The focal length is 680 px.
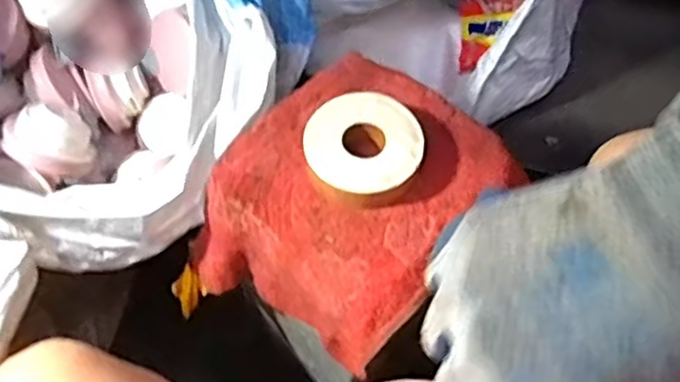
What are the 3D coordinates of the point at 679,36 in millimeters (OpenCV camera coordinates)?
(568, -259, 1134)

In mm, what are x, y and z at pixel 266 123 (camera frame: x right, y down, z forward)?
(-67, -62, 618)

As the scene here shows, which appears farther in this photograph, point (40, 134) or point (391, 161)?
point (40, 134)

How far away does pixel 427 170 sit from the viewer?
23.20 inches

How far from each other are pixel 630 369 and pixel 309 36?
63.3cm

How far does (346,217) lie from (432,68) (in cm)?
60.0

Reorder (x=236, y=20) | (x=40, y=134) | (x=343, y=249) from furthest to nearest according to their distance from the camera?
1. (x=236, y=20)
2. (x=40, y=134)
3. (x=343, y=249)

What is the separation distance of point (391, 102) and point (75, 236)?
30.1 centimetres

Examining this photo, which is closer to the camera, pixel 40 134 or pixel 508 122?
pixel 40 134

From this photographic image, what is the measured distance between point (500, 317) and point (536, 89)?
888mm

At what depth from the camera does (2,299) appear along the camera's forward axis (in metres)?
0.515

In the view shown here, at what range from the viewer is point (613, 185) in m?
0.206

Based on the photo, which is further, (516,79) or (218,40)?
(516,79)

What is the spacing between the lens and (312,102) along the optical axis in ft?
2.051

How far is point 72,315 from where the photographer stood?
851 mm

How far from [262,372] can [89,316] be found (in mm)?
236

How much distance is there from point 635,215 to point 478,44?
3.016 feet

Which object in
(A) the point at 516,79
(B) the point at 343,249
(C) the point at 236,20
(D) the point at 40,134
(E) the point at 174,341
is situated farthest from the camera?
(A) the point at 516,79

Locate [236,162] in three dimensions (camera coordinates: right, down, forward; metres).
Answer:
(-0.091, -0.025, 0.596)

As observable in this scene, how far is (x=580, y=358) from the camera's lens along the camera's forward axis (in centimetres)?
18.6

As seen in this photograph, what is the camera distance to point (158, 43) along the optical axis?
710 millimetres

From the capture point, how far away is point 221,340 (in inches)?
34.73

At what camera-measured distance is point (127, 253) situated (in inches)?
24.83
